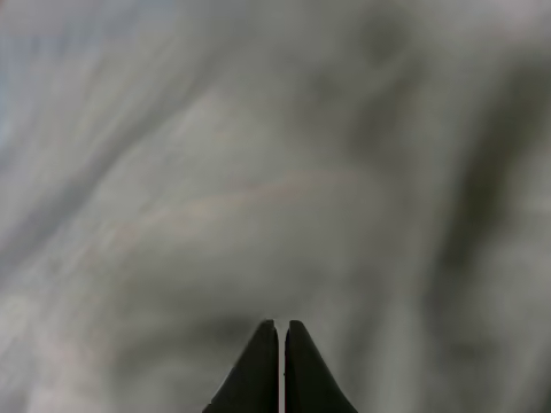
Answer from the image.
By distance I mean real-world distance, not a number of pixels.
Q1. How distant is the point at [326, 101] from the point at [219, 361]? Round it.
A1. 8 cm

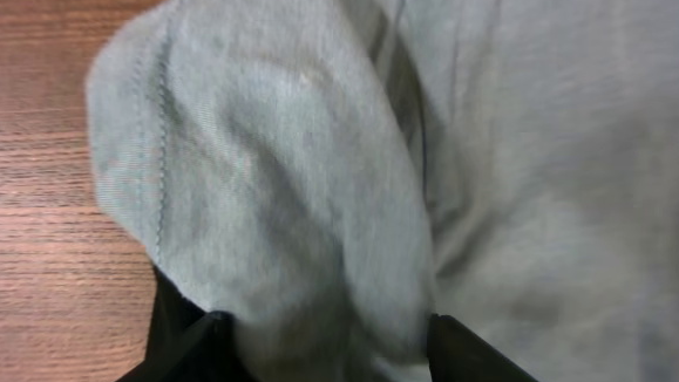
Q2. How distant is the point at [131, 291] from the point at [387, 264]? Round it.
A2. 9 cm

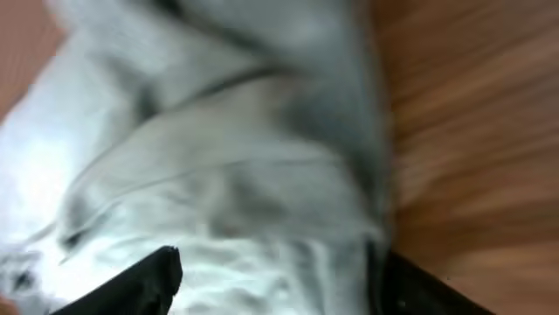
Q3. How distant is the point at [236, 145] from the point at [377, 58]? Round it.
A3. 5 cm

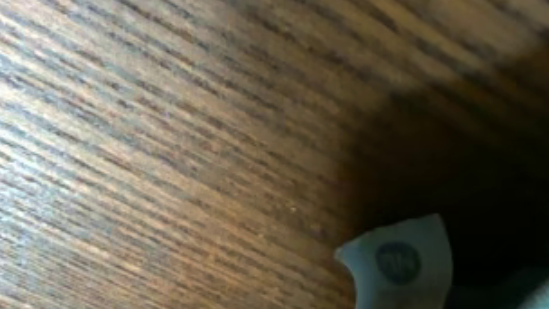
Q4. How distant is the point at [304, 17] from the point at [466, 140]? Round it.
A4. 3 cm

